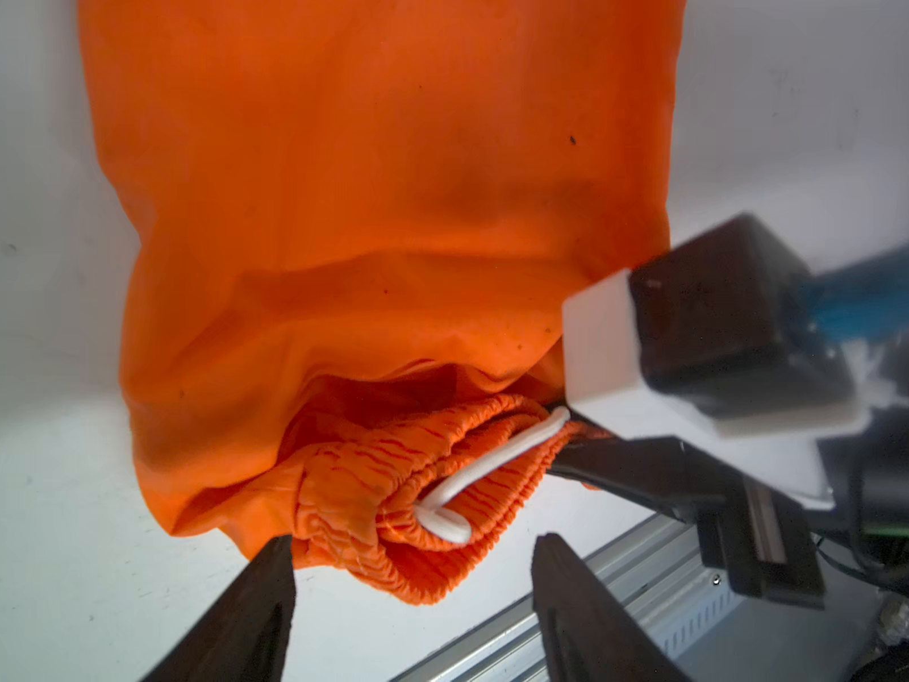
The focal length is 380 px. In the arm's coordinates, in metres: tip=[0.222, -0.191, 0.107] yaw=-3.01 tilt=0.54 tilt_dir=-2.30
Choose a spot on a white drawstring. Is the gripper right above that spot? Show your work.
White drawstring: pixel (442, 522)
Where the gripper would land: (372, 478)
Offset right in the picture ≈ 0.026 m
Offset up in the picture ≈ -0.020 m
Picture right, in the arm's axes = (cos(yaw), sin(yaw)) = (cos(-3.01), sin(-3.01)) = (-0.991, -0.131)
Picture up, in the arm's axes = (-sin(yaw), cos(yaw)) = (0.131, -0.991)
Move = offset right * picture right + offset up * picture up = 0.026 * (-0.991, -0.131) + (-0.020) * (0.131, -0.991) = (-0.028, 0.016) m
Target = tip + move = (0.222, -0.191) + (-0.028, 0.016) = (0.194, -0.175) m
Length of the move = sqrt((-0.028)^2 + 0.016^2) = 0.032 m
Lined up (within 0.02 m)? 0.032 >= 0.02, so no
